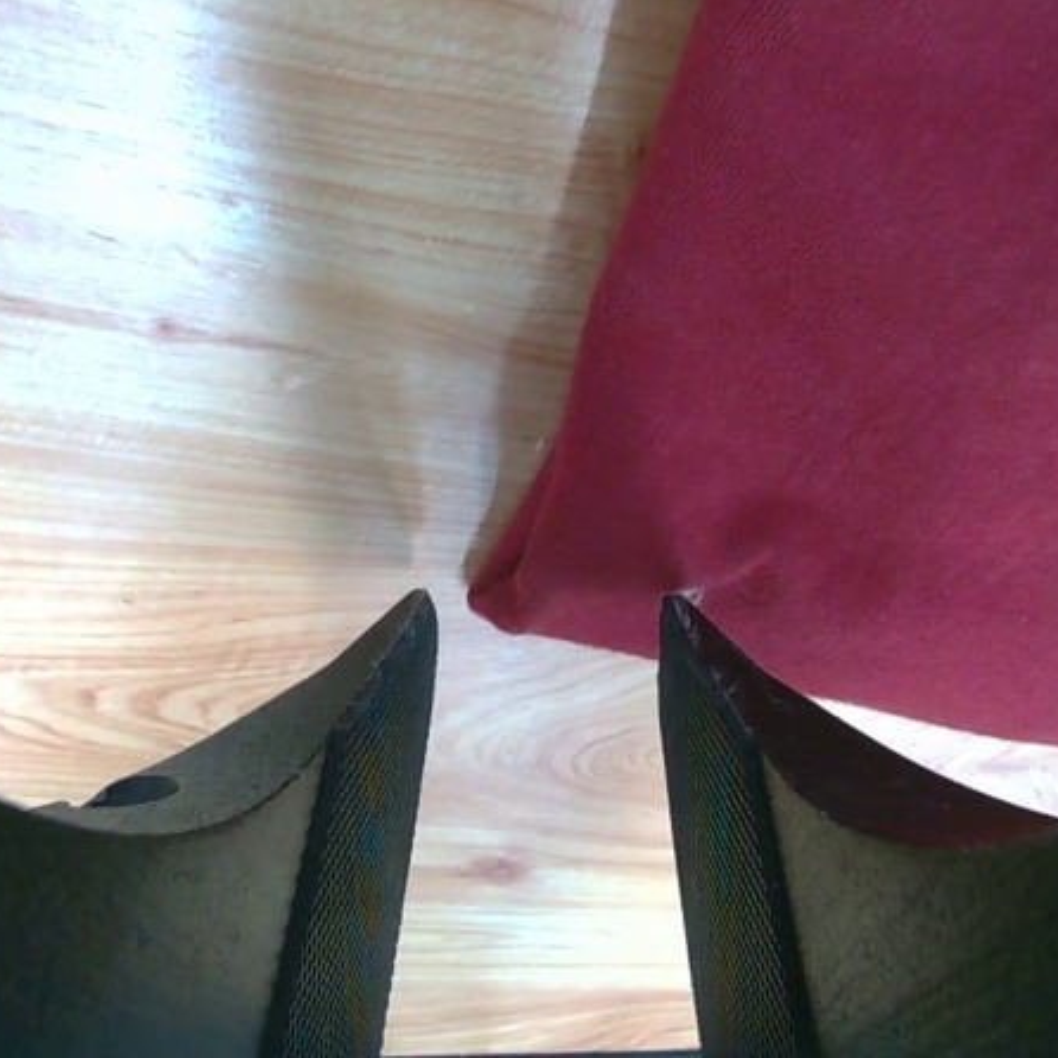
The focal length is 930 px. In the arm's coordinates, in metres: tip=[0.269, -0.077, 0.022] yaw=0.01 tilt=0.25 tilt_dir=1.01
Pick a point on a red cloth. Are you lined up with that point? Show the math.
Red cloth: pixel (933, 383)
Where the gripper would land: (538, 585)
Error right in the image ≈ 0.058 m
Error up in the image ≈ 0.037 m
Image right, in the arm's axes = (cos(yaw), sin(yaw)) = (cos(0.01), sin(0.01)) = (1.000, 0.010)
Image up, in the arm's axes = (-sin(yaw), cos(yaw)) = (-0.010, 1.000)
Move = error right × image right + error up × image up = 0.058 × (1.000, 0.010) + 0.037 × (-0.010, 1.000) = (0.058, 0.038) m
New position = tip + move = (0.269, -0.077) + (0.058, 0.038) = (0.327, -0.039) m
Length of the move = √(0.058² + 0.038²) = 0.069 m
Lined up (within 0.02 m)? 0.069 ≥ 0.02, so no
